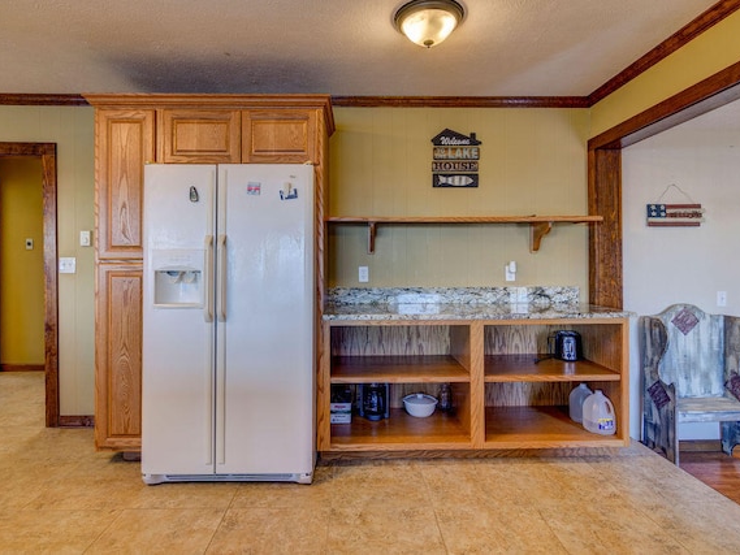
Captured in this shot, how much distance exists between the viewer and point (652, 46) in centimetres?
237

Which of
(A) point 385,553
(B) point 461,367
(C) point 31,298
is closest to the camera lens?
(A) point 385,553

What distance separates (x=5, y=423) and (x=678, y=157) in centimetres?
522

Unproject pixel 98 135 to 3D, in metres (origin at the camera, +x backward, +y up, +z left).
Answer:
(-2.37, 0.78, 1.49)

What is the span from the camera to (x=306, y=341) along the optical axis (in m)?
2.20

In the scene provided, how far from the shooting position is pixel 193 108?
2356mm

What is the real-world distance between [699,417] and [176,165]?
3495 mm

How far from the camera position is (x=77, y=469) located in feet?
7.85

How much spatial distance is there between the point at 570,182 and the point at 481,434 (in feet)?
6.06

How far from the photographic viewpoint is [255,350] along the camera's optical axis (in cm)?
219

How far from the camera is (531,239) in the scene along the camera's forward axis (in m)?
3.08

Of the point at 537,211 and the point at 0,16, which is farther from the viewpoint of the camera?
the point at 537,211

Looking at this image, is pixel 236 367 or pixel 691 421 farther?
pixel 691 421

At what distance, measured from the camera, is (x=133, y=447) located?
240cm

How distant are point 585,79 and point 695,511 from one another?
8.02 ft

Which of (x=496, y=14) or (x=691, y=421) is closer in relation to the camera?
(x=496, y=14)

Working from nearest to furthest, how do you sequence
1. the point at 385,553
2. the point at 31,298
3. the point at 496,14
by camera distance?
the point at 385,553
the point at 496,14
the point at 31,298

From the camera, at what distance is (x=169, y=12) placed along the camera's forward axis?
79.0 inches

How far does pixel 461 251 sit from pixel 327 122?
125 cm

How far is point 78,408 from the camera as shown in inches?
120

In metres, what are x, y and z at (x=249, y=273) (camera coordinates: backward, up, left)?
(-2.19, 0.02, 0.61)

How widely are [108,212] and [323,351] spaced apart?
4.60ft

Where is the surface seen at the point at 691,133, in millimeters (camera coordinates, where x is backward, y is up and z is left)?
(-3021, 979, -2177)
